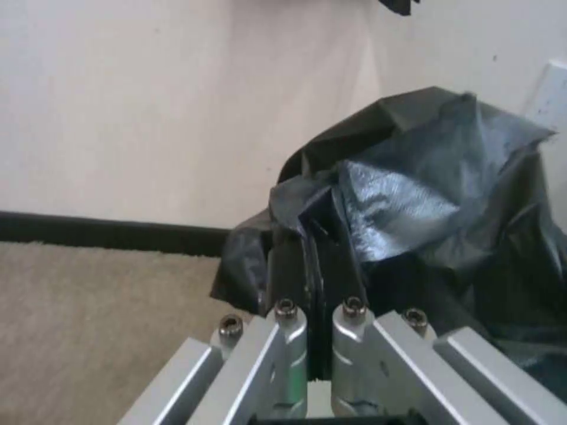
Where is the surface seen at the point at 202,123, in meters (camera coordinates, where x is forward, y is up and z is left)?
(0.477, 0.114, 0.132)

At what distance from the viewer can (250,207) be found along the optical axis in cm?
56.7

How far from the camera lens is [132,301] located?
0.50m

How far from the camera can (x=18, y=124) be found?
1.467 feet

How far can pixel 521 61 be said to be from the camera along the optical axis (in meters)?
0.49

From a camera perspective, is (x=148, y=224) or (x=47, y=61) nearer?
(x=47, y=61)

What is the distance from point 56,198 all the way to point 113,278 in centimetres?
15.2

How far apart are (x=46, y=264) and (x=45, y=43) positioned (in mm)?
294

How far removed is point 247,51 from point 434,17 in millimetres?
295

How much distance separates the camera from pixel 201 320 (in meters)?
0.51

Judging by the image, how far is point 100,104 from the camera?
442 mm

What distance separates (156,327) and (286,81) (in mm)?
374

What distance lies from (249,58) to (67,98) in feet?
0.92

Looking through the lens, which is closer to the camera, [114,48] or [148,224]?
[114,48]

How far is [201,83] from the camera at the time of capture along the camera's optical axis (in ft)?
1.46

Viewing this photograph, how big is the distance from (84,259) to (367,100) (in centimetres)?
56.6

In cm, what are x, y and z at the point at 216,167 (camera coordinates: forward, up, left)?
(52.0, 6.4, 11.9)

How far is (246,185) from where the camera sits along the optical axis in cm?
54.4

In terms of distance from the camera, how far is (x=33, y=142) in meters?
0.46

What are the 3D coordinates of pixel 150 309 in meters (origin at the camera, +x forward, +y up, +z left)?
(0.501, -0.122, 0.230)
